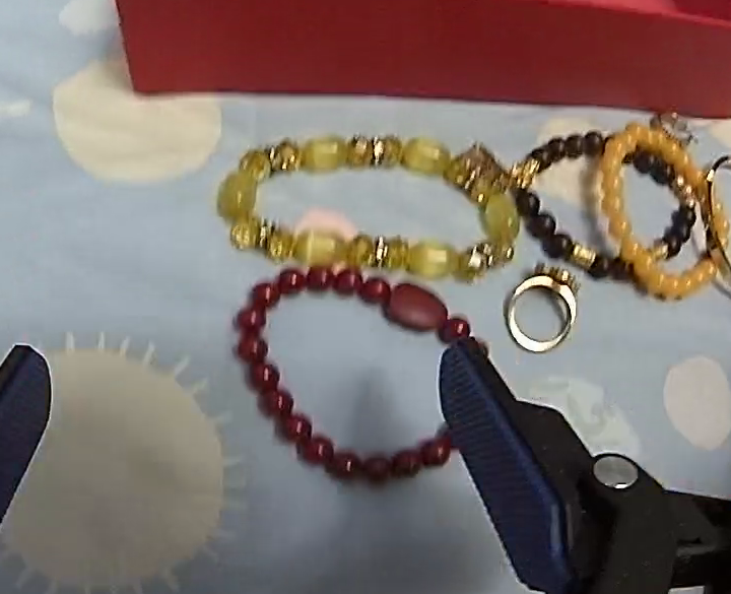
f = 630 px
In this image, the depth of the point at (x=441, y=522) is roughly 15 centimeters.
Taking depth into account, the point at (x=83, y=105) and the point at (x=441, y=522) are 16 centimeters apart.
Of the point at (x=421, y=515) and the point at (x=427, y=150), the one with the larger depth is the point at (x=427, y=150).
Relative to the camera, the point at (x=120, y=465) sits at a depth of 14 centimeters.
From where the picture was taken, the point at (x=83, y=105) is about 17 centimeters away.
